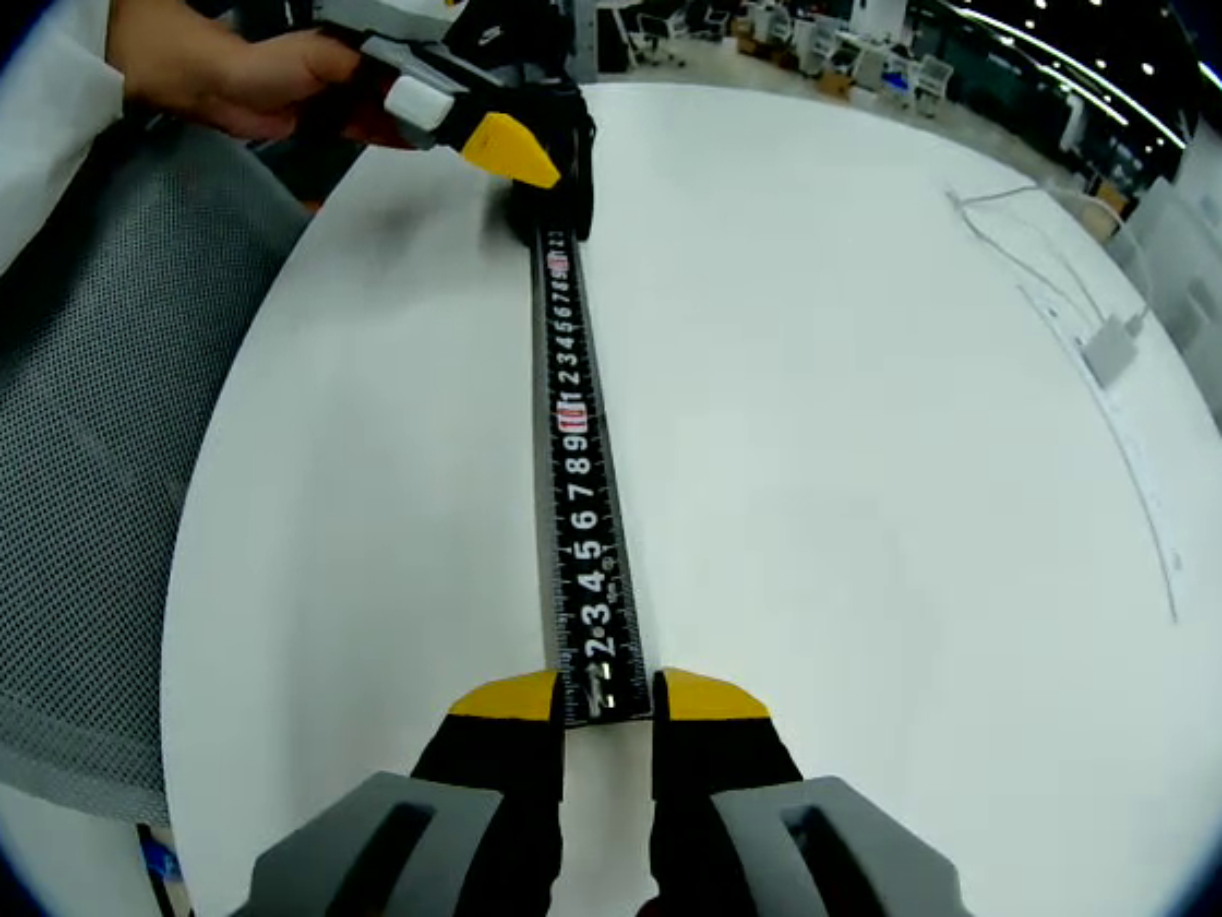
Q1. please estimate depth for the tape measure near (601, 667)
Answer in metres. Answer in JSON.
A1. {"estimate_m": 0.111}

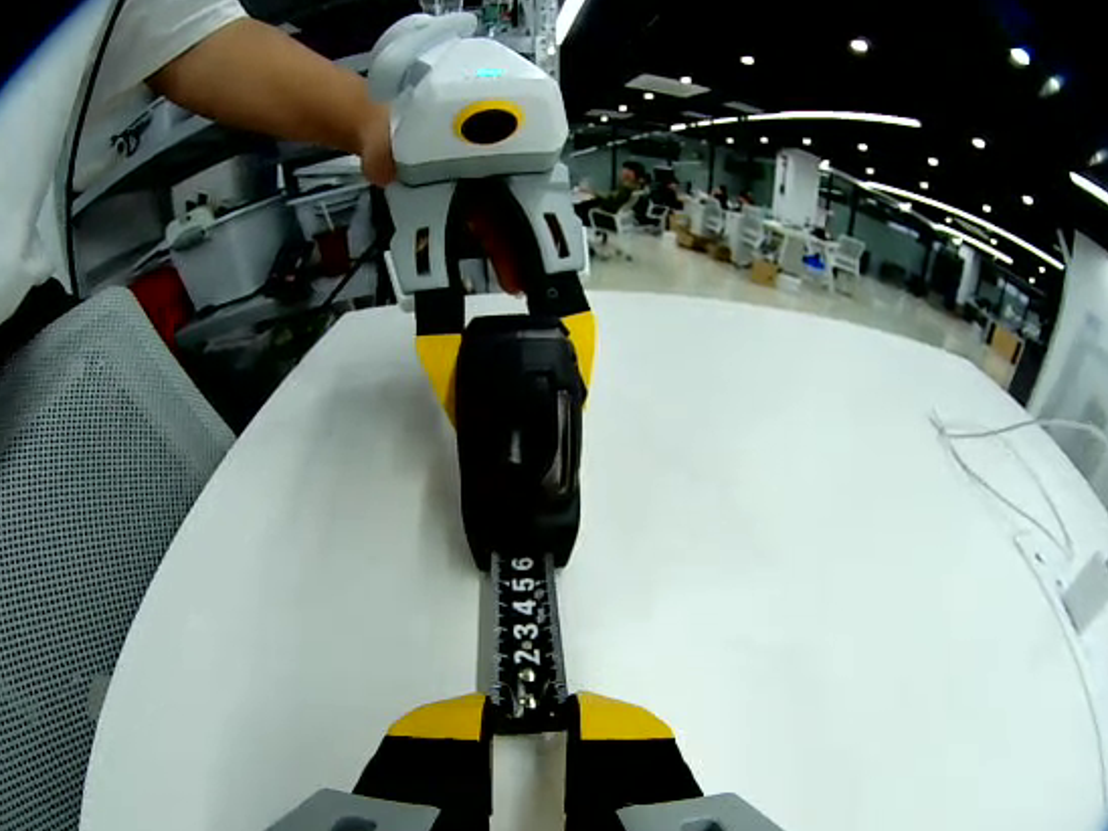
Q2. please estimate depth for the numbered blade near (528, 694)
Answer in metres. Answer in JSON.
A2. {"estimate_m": 0.113}

